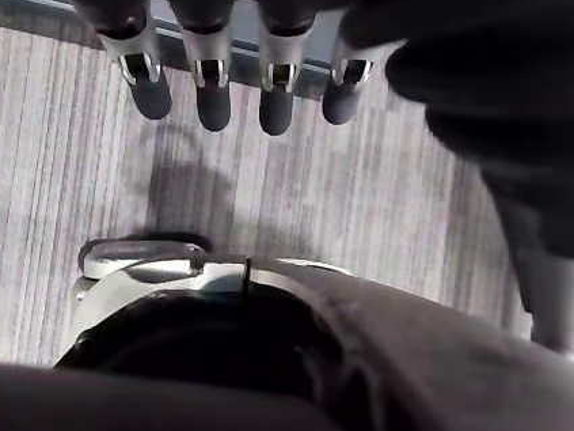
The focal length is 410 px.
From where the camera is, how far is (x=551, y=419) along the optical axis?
0.063 m

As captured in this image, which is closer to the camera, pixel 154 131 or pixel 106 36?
pixel 106 36

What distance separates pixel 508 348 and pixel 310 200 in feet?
1.948

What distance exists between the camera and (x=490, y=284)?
29.99 inches

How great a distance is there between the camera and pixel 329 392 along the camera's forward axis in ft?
0.237

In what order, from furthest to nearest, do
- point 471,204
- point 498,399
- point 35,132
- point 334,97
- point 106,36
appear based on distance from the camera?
point 471,204 > point 35,132 > point 334,97 > point 106,36 > point 498,399

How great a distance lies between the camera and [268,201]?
0.649 meters

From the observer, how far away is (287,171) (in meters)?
0.660

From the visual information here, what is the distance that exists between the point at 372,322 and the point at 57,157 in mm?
589

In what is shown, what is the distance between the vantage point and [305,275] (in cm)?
10.9

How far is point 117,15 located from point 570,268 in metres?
0.112

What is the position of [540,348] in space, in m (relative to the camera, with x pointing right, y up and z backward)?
(0.047, -0.025, -0.080)

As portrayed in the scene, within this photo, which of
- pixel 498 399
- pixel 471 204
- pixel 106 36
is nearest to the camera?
pixel 498 399

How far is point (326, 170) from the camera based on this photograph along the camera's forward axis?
26.77 inches

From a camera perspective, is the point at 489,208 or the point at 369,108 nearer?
the point at 369,108

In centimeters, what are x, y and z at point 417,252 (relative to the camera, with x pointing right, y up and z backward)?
(22.3, -6.3, -72.2)

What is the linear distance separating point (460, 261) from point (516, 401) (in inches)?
28.97

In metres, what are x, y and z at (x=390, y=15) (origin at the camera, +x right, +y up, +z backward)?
(0.017, 0.032, -0.069)

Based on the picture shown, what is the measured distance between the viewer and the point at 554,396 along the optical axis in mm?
67

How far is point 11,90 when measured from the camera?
0.537 metres

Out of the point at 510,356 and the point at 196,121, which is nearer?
the point at 510,356

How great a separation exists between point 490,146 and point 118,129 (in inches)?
23.05
